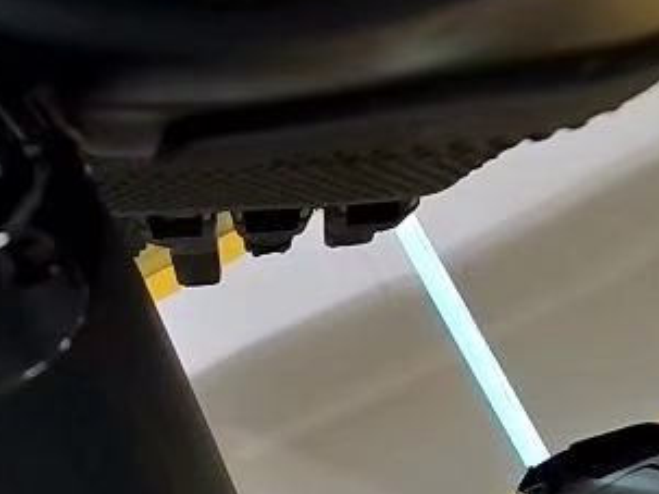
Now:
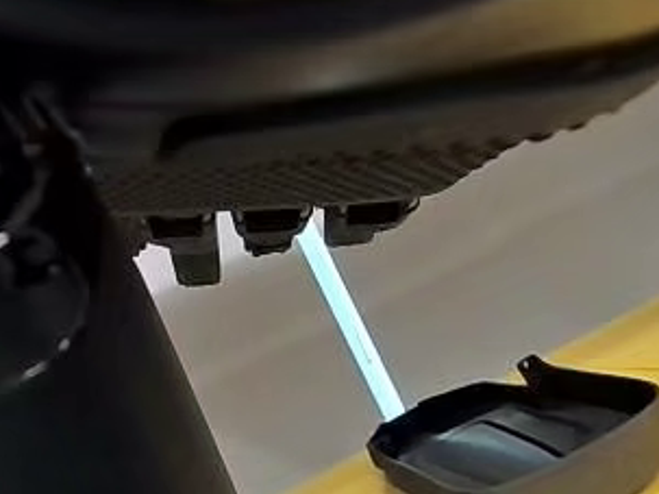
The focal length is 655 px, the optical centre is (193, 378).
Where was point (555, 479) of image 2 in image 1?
out of view
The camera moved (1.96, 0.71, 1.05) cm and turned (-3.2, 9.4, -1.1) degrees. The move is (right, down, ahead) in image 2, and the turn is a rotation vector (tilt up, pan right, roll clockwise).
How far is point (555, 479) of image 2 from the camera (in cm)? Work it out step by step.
Same point in image 1: out of view, so can't triangulate
Estimated depth: about 33.7 cm
